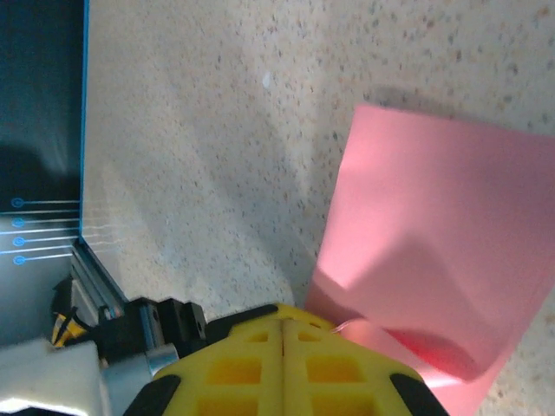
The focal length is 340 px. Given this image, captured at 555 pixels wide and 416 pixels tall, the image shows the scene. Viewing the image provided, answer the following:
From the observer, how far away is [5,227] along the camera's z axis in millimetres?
591

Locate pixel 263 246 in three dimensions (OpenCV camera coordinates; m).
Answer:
(-0.011, 0.025, 0.238)

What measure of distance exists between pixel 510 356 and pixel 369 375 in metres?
0.104

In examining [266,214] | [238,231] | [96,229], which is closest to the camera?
[266,214]

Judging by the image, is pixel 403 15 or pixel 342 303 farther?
pixel 342 303

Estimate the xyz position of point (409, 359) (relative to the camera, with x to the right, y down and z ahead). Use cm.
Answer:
(6.2, 7.0, 16.0)

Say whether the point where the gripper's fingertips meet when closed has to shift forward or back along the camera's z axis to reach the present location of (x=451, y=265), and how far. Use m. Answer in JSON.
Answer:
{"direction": "forward", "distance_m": 0.053}

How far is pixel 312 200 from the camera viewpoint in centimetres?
20.3

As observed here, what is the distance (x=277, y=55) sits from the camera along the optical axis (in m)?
0.219

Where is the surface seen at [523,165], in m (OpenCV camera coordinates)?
(0.091, -0.017, 0.125)

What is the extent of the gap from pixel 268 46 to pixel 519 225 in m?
0.180

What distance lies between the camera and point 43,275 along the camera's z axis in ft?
2.138

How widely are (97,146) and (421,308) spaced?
52.3cm

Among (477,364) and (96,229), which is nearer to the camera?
(477,364)

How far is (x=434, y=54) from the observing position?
0.483 ft

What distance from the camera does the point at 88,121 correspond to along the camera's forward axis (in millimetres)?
556

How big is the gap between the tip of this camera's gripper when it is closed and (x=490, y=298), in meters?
0.094

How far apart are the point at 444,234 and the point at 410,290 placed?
1.25 inches

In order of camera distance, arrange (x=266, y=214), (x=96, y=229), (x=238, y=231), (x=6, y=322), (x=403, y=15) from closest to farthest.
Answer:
(x=403, y=15), (x=266, y=214), (x=238, y=231), (x=96, y=229), (x=6, y=322)

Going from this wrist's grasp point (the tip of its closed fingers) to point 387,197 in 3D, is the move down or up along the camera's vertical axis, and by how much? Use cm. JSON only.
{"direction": "up", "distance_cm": 4.2}

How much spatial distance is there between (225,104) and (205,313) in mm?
179

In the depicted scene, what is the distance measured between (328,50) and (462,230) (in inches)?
4.72

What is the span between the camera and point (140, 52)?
383 millimetres

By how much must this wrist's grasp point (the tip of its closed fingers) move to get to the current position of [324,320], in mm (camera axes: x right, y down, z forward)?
(25, 28, 101)

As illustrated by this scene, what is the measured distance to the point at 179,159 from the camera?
32.5cm

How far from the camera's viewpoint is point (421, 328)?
0.157 m
